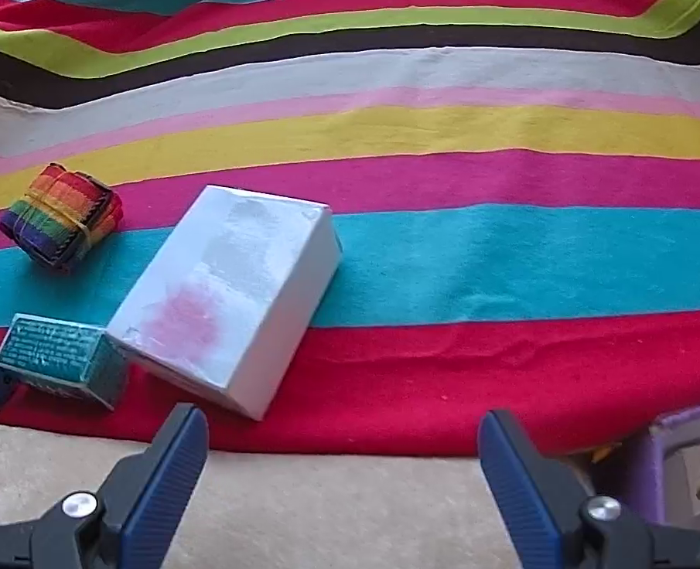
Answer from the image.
distance from camera to the spot at (616,320)?
Options: 3.3 in | 7.1 in | 4.8 in | 10.5 in
=> 7.1 in
I'd like to know the distance between the spot at (649,168) and the spot at (187,107).
Options: 12.0 in | 16.8 in
=> 12.0 in
I'd like the distance from the camera to the spot at (633,451).
Options: 6.1 in | 9.2 in
=> 6.1 in
What's the distance from my viewpoint to the spot at (150,216)?
Options: 10.0 in | 21.1 in
=> 10.0 in
what is distance of the spot at (187,107) to the camera
Options: 12.3 in | 6.8 in | 3.7 in
=> 12.3 in
What is the distance between the spot at (616,320) and the spot at (558,335), measured point to point?
Options: 0.6 in | 1.2 in
=> 1.2 in
Quick check: how far is the spot at (559,249) from the spot at (633,451)?
Options: 3.8 in | 2.2 in
=> 3.8 in
How far does the spot at (649,168) lie from the point of view of this shot?
Options: 15.6 in | 8.9 in
=> 8.9 in
